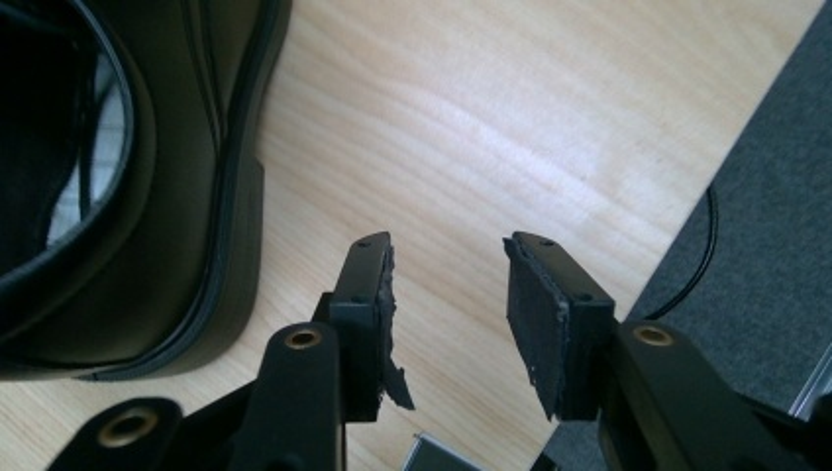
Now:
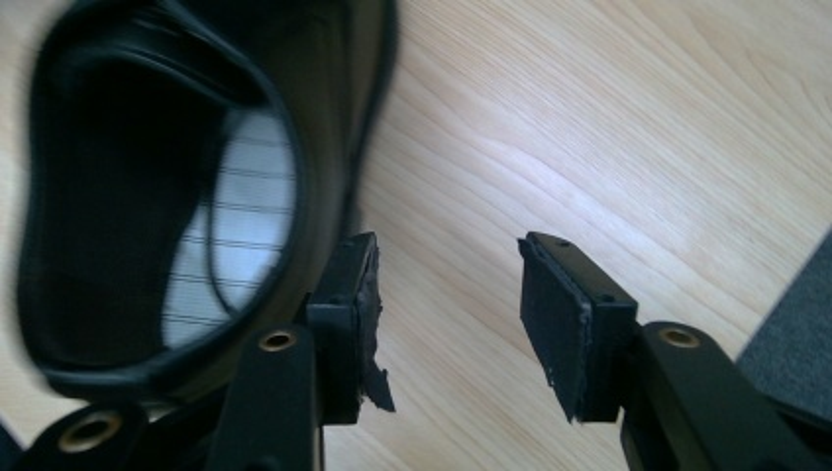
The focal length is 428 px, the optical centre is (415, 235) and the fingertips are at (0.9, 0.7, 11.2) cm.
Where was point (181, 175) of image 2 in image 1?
[46, 131]
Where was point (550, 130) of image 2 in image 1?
[453, 65]
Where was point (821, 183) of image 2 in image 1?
[724, 97]
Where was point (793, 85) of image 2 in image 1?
[694, 2]
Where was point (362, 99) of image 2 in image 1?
[240, 51]
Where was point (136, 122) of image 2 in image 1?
out of view
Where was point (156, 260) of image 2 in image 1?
[27, 224]
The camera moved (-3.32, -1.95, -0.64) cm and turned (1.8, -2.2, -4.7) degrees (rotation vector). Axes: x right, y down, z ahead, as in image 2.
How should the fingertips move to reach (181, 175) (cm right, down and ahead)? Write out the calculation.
In image 1: (46, 131)
Lens distortion: small
With the camera's turn undone = (46, 131) rotated by (-1.8, 2.2, 4.7) degrees = (85, 120)
Disparity in x = 85 - 181 = -96 px
Pixels from centre = 85 - 415 = -330 px
Depth = (focal length * move right - pixels from centre * move ahead) / disparity = (428 * (-3.32) - (-330) * (-0.64)) / (-96) = (-1420.96 - 211.2) / (-96) = -1632.16 / (-96) = 17.0 cm
Right of the camera = (x - centre x) * depth / focal length = (181 - 415) * 17.0 / 428 = -9.3 cm
Down from the camera = (y - centre y) * depth / focal length = (175 - 235) * 17.0 / 428 = -2.4 cm
From the fingertips = (right, down, depth) - fingertips = (-9.3, -2.4, 17.0) - (0.9, 0.7, 11.2) = (-10.2, -3.1, 5.8) cm
If I closed now, would that point be between the fingertips? no
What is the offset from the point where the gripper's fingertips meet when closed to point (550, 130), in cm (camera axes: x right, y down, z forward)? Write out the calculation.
In image 1: (453, 65)
Lens distortion: small
With the camera's turn undone = (453, 65) rotated by (-1.8, 2.2, 4.7) degrees = (482, 84)
Disparity in x = 482 - 550 = -68 px
Pixels from centre = 482 - 415 = 67 px
Depth = (focal length * move right - pixels from centre * move ahead) / disparity = (428 * (-3.32) - 67 * (-0.64)) / (-68) = (-1420.96 - (-42.88)) / (-68) = -1378.08 / (-68) = 20.3 cm
Right of the camera = (x - centre x) * depth / focal length = (550 - 415) * 20.3 / 428 = 6.4 cm
Down from the camera = (y - centre y) * depth / focal length = (130 - 235) * 20.3 / 428 = -5.0 cm
From the fingertips = (right, down, depth) - fingertips = (6.4, -5.0, 20.3) - (0.9, 0.7, 11.2) = (5.5, -5.7, 9.1) cm
If I closed now, would that point be between the fingertips? no
